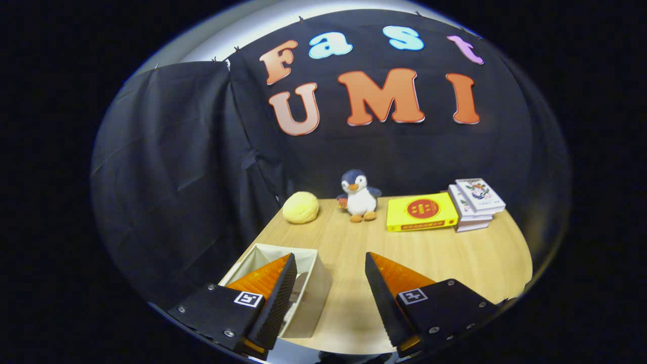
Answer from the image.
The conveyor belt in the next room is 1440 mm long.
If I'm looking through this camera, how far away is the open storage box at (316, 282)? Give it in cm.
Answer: 30.5 cm
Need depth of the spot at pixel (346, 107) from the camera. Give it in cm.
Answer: 68.6 cm
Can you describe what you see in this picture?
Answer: A wide-angle view from above my two orange-and-black gripper fingers shows a wooden table with a plush penguin, a round yellow object, a yellow box, a stack of what look like books and an open bin, in front of a black curtain with colourful letters.
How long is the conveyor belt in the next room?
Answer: 1440 mm
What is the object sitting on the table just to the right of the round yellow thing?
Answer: It is a plush penguin toy.
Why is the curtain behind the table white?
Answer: It isn't white; the curtain is black.
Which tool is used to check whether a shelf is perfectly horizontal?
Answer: A spirit level
